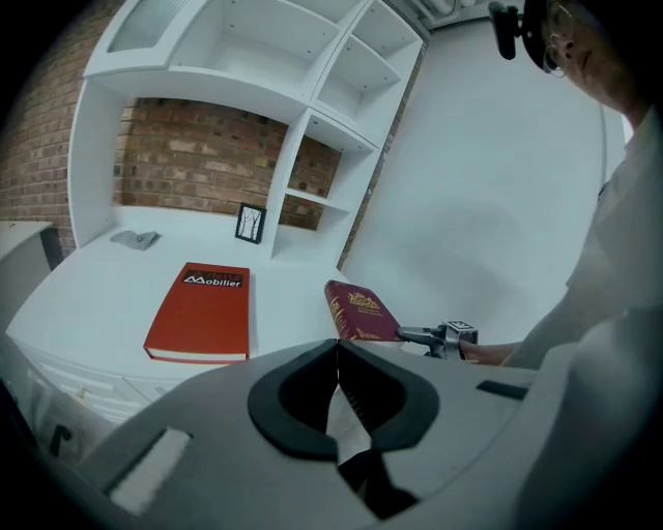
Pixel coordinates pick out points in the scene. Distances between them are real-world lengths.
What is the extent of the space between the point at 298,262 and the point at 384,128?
0.601 meters

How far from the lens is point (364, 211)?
97.9cm

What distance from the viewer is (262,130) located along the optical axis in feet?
1.659

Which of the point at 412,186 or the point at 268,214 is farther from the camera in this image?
the point at 412,186

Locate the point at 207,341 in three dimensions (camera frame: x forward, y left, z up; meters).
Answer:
(0.190, 0.199, -0.121)

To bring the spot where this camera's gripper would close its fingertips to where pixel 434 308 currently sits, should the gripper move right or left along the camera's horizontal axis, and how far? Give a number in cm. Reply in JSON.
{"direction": "right", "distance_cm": 42.7}

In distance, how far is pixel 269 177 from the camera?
24.78 inches

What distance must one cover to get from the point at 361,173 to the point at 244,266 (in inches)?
20.74

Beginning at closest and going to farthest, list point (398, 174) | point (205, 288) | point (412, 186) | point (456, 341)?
1. point (456, 341)
2. point (205, 288)
3. point (412, 186)
4. point (398, 174)

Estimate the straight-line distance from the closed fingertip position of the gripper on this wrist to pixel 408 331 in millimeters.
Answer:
274

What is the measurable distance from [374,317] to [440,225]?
1.731 ft

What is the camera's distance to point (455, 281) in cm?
54.6

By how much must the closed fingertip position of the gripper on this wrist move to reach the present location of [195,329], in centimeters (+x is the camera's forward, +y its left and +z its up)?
(8.4, 23.6, -5.4)

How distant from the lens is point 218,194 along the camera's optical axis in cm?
55.5

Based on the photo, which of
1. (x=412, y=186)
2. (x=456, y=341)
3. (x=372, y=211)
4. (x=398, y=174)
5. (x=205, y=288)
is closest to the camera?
(x=456, y=341)

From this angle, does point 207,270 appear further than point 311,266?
No

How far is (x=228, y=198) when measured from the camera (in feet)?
1.924

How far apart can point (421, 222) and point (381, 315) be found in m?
0.526

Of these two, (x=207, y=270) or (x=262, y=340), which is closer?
(x=262, y=340)

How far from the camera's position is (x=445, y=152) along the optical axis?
555 millimetres

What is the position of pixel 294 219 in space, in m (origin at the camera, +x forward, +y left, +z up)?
(0.794, 0.214, 0.231)

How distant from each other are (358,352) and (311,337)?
0.260 m

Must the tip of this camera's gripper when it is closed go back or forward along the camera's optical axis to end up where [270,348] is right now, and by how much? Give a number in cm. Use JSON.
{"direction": "forward", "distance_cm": 15.1}

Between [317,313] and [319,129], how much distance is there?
1.943ft

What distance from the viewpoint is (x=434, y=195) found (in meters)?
0.622

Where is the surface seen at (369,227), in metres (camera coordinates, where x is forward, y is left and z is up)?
(0.952, -0.212, 0.229)

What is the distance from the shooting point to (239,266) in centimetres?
44.2
